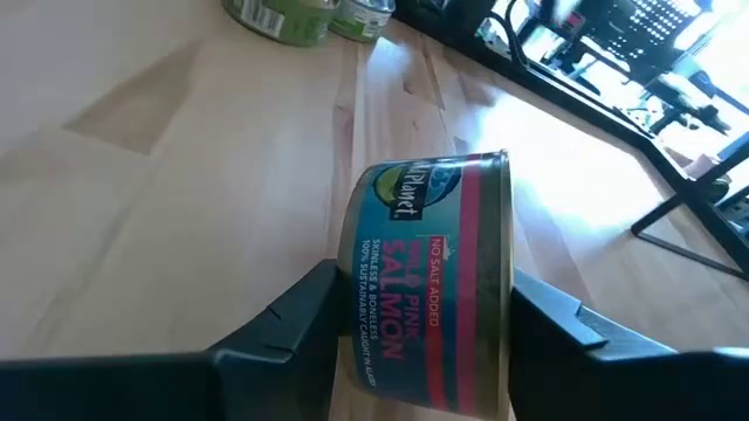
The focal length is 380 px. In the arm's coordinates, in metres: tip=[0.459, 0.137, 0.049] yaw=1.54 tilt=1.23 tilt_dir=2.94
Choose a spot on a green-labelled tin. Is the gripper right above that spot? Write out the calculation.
Green-labelled tin: at (293, 21)
Going straight down, the gripper lands at: (419, 275)
Error right in the picture ≈ -0.070 m
Error up in the picture ≈ 0.225 m
Picture right, in the arm's axes = (cos(yaw), sin(yaw)) = (cos(1.54), sin(1.54)) = (0.031, 1.000)
Picture up, in the arm's axes = (-sin(yaw), cos(yaw)) = (-1.000, 0.031)
Move = error right × picture right + error up × picture up = -0.070 × (0.031, 1.000) + 0.225 × (-1.000, 0.031) = (-0.227, -0.063) m
New position = tip + move = (0.459, 0.137) + (-0.227, -0.063) = (0.232, 0.074) m
Distance to move = √((-0.227)² + (-0.063)²) = 0.236 m
Lined up (within 0.02 m)? 0.236 ≥ 0.02, so no
